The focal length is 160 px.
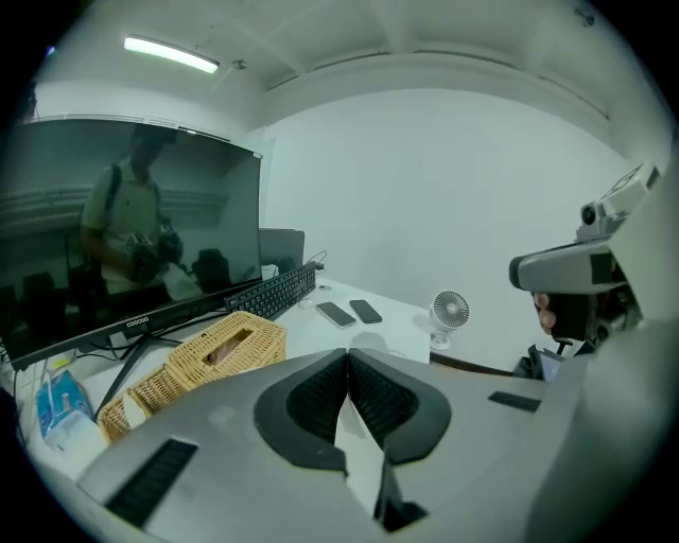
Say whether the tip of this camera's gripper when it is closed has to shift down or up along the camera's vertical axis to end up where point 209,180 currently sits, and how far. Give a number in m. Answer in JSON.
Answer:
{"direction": "up", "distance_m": 0.241}

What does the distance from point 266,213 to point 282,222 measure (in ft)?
1.195

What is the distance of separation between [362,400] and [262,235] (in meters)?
0.536

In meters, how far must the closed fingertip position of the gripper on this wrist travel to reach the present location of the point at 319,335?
0.338

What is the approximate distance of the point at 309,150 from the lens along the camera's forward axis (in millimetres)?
1568

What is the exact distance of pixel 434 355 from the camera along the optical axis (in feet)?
4.027

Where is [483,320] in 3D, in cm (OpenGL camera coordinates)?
(114.2, -40.6, -101.1)

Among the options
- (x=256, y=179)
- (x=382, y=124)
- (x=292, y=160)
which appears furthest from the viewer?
(x=292, y=160)

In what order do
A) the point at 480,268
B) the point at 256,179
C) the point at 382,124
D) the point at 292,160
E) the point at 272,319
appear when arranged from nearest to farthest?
the point at 256,179 → the point at 272,319 → the point at 480,268 → the point at 382,124 → the point at 292,160

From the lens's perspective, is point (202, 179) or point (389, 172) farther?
point (389, 172)

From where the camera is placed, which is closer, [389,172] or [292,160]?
[389,172]

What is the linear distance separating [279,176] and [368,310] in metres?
2.063

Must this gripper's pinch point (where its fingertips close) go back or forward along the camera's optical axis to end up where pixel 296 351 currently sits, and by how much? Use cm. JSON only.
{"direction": "forward", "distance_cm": 23.8}

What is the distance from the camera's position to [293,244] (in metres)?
0.638

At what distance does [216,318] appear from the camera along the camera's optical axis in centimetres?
38.7

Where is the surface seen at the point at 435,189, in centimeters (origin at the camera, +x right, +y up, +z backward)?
(73.3, 63.6, -106.6)

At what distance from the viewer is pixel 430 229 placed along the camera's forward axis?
1.138 meters

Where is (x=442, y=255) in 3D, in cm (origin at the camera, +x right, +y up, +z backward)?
(78.5, 12.1, -111.8)

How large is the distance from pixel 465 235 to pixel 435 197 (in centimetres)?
37.1

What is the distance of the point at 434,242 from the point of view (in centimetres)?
113.7

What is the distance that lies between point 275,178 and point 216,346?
88.34 inches

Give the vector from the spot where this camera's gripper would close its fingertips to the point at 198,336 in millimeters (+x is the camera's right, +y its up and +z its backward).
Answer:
(-244, -56, -92)

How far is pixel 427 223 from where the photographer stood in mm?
1143

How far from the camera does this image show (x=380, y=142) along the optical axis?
3.942 feet

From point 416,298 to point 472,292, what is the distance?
457 millimetres

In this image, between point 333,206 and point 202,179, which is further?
point 333,206

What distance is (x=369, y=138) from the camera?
1238 mm
